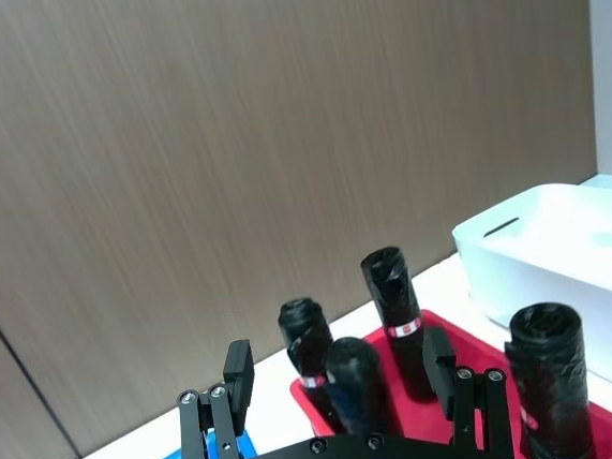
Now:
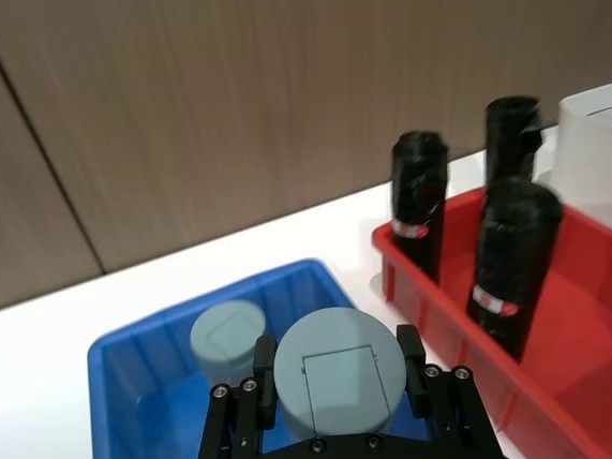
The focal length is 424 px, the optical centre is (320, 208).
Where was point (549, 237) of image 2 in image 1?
[371, 384]
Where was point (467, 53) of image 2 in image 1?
[378, 200]
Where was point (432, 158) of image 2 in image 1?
[309, 319]
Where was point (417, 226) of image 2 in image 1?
[313, 378]
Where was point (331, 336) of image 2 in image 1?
out of view
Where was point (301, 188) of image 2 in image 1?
[254, 343]
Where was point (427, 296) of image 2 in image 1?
hidden
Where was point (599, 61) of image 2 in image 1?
[510, 176]
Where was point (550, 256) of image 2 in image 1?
[384, 399]
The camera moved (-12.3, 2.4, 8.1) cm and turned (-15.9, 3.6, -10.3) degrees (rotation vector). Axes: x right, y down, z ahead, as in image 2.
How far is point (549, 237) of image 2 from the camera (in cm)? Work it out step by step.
Match in image 1: (371, 384)
Lens distortion: small
Corrected for the turn = (371, 384) rotated by (15.9, -3.6, 10.3) degrees = (322, 261)
Parallax in x = 322 - 549 = -227 px
Pixels from centre = 322 - 320 = 2 px
Depth = (focal length * move right - pixels from centre * move ahead) / parallax = (424 * (-12.3) - 2 * 8.1) / (-227) = (-5215.2 - 16.2) / (-227) = -5231.4 / (-227) = 23.0 cm
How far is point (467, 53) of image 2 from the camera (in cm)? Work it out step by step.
Match in image 1: (378, 200)
Lens distortion: small
Corrected for the turn = (378, 200) rotated by (15.9, -3.6, 10.3) degrees = (364, 88)
Parallax in x = 364 - 467 = -103 px
Pixels from centre = 364 - 320 = 44 px
Depth = (focal length * move right - pixels from centre * move ahead) / parallax = (424 * (-12.3) - 44 * 8.1) / (-103) = (-5215.2 - 356.4) / (-103) = -5571.6 / (-103) = 54.1 cm
